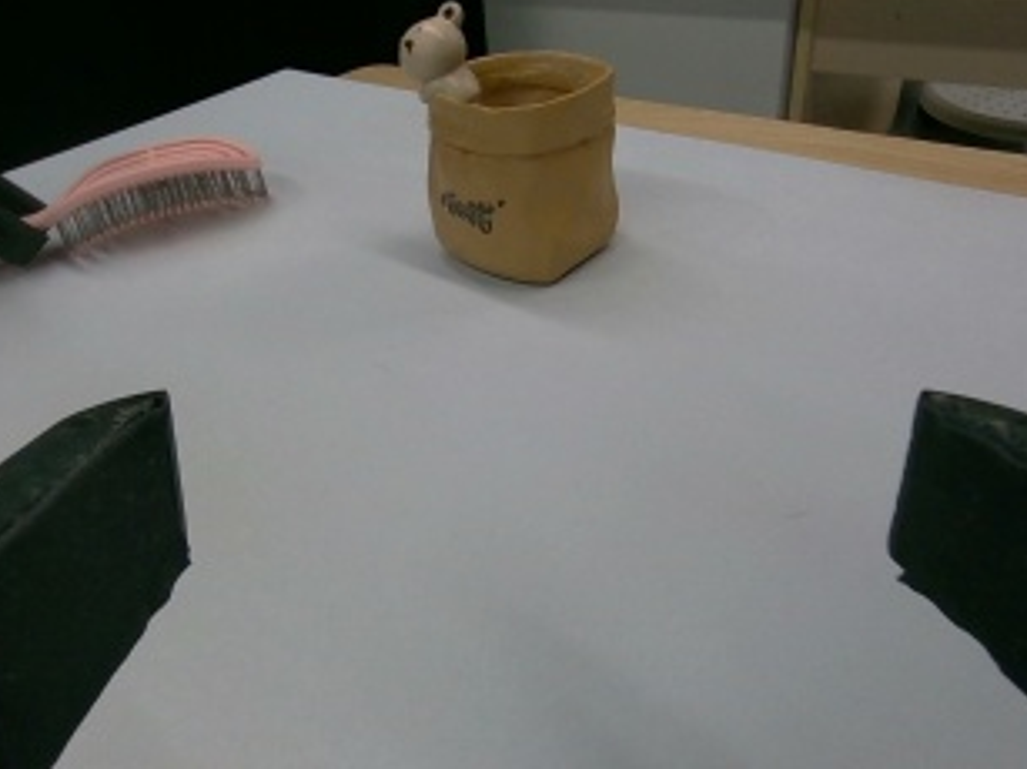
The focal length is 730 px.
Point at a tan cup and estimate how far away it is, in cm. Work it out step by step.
Position in the image: (523, 198)
Endpoints: (429, 167), (610, 167)
Span in pixels = 610 - 429 = 181 px
True span ≈ 7.5 cm
Distance from the camera = focal length * true span / span in pixels = 730 * 7.5 / 181 = 30.2 cm
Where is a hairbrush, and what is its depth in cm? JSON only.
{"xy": [182, 175], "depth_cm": 40.8}
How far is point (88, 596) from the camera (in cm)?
7.2
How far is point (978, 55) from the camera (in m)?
1.18
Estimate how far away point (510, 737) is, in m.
0.16
